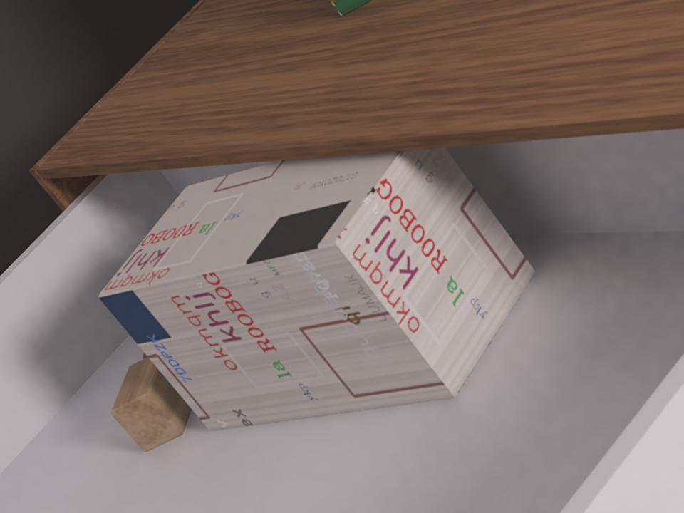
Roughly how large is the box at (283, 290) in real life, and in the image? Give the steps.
Physical size ≈ 15.4 cm
Opposite edges: (113, 314), (524, 257)
Size in pixels = sqrt((524 - 113)^2 + (314 - 257)^2) = 415 px
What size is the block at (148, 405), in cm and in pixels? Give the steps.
Physical size ≈ 2.5 cm
Opposite edges: (122, 428), (172, 386)
Size in pixels = sqrt((172 - 122)^2 + (428 - 386)^2) = 65 px
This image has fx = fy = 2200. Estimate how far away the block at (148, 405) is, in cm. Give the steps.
Distance from the camera = focal length * physical size / size in pixels = 2200 * 2.5 / 65 = 84.6 cm
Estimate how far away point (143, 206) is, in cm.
96.3
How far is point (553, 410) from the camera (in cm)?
69.0
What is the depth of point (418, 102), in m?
0.74
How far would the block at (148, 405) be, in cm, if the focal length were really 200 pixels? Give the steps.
Distance from the camera = focal length * physical size / size in pixels = 200 * 2.5 / 65 = 7.7 cm
